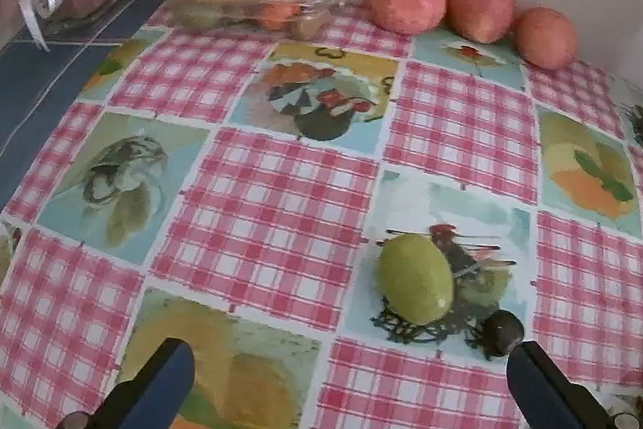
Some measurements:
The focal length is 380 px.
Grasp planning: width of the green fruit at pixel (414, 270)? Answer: Maybe 3.8 centimeters.
